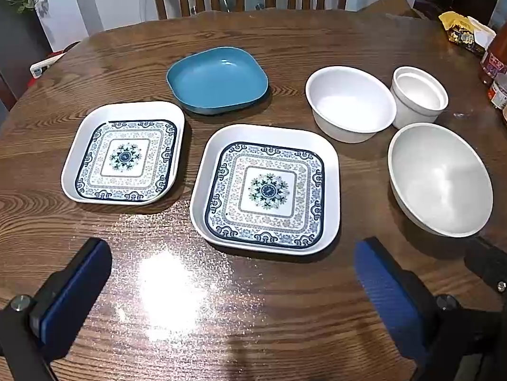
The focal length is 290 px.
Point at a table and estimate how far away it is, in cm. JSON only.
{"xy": [283, 46], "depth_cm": 47.0}
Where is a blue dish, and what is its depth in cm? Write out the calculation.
Position in the image: (217, 80)
Edge pixels: (174, 94), (261, 68)
Apparent size = sqrt((261 - 174)^2 + (94 - 68)^2) = 91 px
Physical size: about 12.9 cm
Distance from the camera = focal length * physical size / apparent size = 290 * 12.9 / 91 = 41.1 cm
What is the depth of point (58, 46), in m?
1.16
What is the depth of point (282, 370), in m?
0.20
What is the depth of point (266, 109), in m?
0.38
